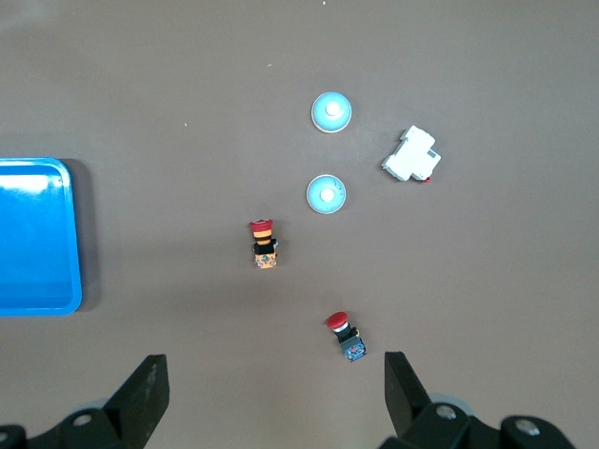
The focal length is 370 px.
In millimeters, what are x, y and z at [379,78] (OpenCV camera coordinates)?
(129, -235, 590)

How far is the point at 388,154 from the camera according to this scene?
604mm

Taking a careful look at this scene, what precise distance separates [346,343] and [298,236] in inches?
7.72

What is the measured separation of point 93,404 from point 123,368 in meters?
0.09

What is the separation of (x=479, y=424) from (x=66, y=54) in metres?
0.73

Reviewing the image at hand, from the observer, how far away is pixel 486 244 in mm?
616

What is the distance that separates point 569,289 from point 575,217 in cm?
12.4

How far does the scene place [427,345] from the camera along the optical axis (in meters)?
0.64

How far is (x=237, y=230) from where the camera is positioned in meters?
0.62

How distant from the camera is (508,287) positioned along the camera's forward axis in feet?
2.05

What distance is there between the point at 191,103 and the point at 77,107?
0.19 metres

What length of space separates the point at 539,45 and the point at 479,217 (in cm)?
28.5

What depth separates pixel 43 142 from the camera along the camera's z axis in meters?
0.61

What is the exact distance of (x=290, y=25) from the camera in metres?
0.58

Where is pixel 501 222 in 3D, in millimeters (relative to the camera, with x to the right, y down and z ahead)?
(337, -4, 611)

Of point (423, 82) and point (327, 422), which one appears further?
point (327, 422)

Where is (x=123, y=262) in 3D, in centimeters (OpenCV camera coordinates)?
(-30.4, 6.5, 63.4)

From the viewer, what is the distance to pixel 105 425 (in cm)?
10.1

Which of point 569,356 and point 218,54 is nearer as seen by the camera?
point 218,54

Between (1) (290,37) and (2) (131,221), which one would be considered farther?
(2) (131,221)

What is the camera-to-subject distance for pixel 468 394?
64.9cm
